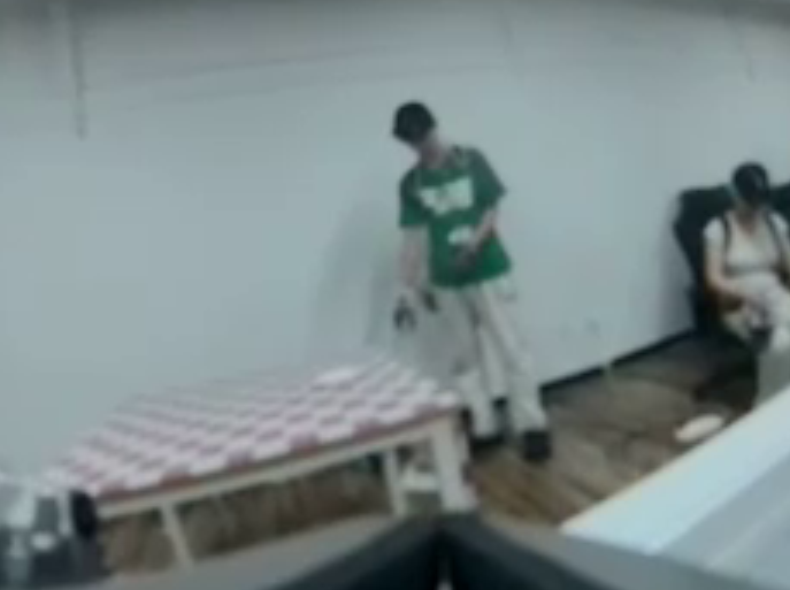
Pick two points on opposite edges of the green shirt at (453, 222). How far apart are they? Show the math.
Actual size ≈ 65.8 cm
Edges: (447, 154), (459, 288)
Size in pixels = √((459 − 447)² + (288 − 154)²) = 135 px
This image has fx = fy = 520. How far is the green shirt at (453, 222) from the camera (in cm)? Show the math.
Depth = focal length × actual size / size in pixels = 520 × 65.8 / 135 = 253.5 cm
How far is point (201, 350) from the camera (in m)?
2.624
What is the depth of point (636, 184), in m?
3.545
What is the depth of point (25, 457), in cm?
228.0
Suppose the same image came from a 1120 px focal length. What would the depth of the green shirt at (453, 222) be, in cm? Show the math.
Depth = focal length × actual size / size in pixels = 1120 × 65.8 / 135 = 545.9 cm
